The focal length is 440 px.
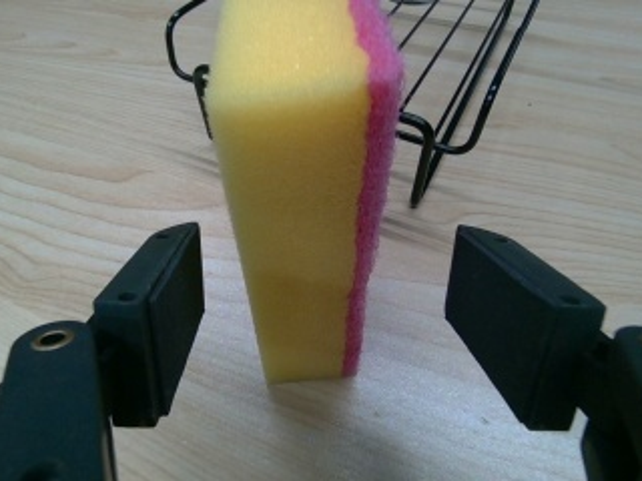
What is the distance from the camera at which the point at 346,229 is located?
0.285ft

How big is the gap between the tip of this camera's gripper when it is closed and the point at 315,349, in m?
0.029

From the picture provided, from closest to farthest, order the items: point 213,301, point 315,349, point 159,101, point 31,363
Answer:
point 31,363 < point 315,349 < point 213,301 < point 159,101

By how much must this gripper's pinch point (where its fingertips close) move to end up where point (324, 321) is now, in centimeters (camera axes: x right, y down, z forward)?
(0.0, 1.5, 0.2)

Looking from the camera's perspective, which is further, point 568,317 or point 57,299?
point 57,299

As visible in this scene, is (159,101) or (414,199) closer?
(414,199)

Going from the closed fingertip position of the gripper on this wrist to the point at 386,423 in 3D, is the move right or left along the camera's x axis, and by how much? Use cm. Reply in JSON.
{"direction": "right", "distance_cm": 1.9}

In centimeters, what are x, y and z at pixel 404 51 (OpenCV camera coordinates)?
(5.3, -12.2, 28.4)

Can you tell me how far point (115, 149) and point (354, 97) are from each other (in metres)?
0.198

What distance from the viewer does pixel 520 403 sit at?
79 millimetres

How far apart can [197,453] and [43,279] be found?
0.100m

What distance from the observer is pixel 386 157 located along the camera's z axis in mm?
75

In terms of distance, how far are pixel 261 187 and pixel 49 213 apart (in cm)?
16.7

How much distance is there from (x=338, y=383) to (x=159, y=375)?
0.085 meters

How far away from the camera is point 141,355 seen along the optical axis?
6.8 cm

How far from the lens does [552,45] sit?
0.285m

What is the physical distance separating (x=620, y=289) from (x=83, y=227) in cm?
22.1

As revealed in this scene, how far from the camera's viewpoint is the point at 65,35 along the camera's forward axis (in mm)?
310

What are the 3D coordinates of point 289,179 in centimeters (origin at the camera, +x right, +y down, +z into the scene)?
(-0.6, -1.1, 7.5)

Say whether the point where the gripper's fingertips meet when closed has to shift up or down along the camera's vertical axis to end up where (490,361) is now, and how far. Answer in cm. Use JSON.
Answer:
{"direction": "down", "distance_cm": 1.8}

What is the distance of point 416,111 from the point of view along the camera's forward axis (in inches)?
9.56

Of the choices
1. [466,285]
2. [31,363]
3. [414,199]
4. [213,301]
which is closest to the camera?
[31,363]

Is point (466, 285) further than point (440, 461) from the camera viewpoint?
No

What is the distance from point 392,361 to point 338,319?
0.046m

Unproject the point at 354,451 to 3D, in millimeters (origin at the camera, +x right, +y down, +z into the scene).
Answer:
(10, 64, 132)

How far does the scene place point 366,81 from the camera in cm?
6.5

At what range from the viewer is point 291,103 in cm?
6.5
